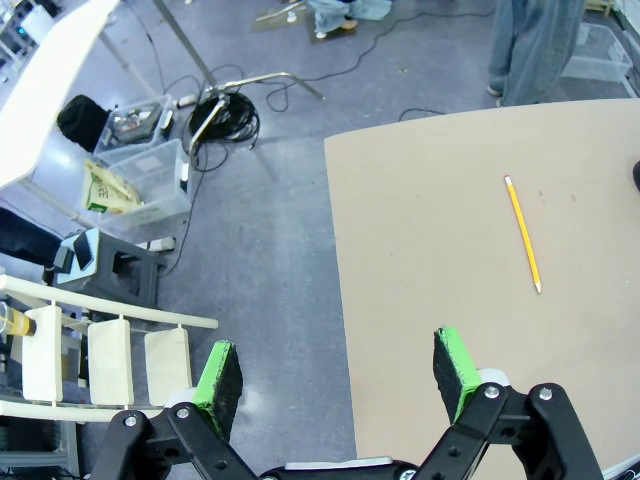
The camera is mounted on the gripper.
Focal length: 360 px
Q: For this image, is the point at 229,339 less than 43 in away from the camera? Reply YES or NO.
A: NO
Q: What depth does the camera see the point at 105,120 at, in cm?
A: Approximately 203.9 cm.
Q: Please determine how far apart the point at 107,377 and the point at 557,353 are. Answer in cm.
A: Somewhere around 126.7 cm.
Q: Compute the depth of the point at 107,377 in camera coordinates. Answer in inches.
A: Estimated at 41.0 in.
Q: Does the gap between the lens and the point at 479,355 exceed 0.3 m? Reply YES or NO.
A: YES
